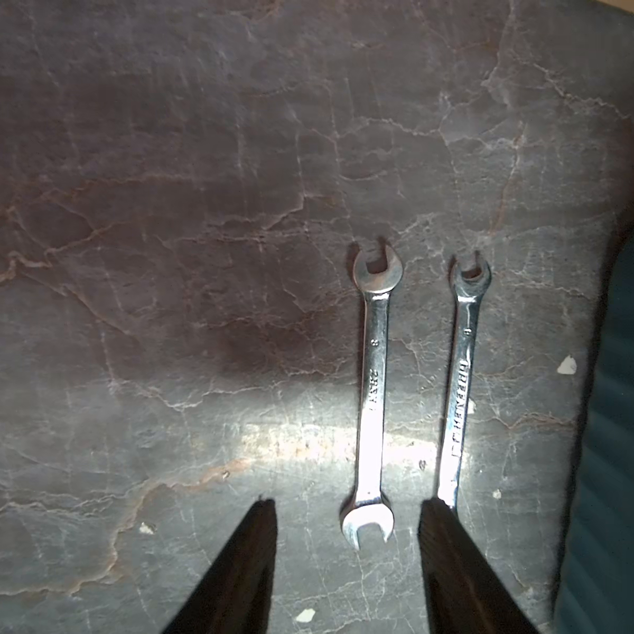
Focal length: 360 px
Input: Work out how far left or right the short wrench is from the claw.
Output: right 1.1 centimetres
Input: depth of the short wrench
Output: around 14.7 centimetres
